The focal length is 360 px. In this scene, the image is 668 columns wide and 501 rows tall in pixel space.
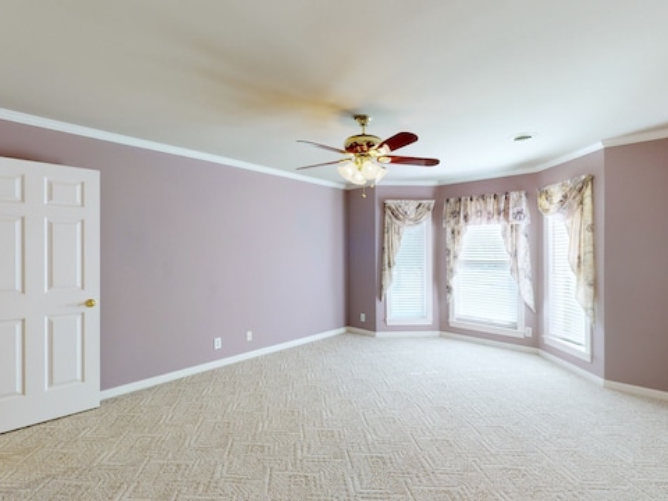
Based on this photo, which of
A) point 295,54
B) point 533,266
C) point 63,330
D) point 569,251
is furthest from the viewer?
point 533,266

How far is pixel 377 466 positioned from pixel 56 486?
6.49 ft

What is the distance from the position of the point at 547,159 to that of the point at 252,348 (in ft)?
14.7

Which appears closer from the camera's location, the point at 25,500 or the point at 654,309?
the point at 25,500

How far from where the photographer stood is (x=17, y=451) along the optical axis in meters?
2.60

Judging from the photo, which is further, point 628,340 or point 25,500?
point 628,340

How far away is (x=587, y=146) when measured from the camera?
3775mm

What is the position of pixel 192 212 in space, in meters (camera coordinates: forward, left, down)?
(4.19, 1.62, -0.44)

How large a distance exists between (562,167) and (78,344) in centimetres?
544

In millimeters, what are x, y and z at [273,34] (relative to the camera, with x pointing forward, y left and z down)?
(1900, 315, -1145)

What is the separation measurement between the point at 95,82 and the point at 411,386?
12.4 ft

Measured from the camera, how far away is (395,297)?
5.82m

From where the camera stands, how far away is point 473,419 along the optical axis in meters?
2.98

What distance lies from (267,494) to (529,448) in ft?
6.07

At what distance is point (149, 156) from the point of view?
12.6 feet

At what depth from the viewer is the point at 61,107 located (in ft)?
9.65

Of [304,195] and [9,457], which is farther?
[304,195]

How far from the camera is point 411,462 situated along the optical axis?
239 cm

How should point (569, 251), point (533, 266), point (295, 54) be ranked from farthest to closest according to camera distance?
1. point (533, 266)
2. point (569, 251)
3. point (295, 54)

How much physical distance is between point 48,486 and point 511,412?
3.42 metres

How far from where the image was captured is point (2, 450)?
2.61 metres

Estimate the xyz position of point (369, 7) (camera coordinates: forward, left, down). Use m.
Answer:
(1.68, -0.17, -1.15)

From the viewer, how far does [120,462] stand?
8.06ft
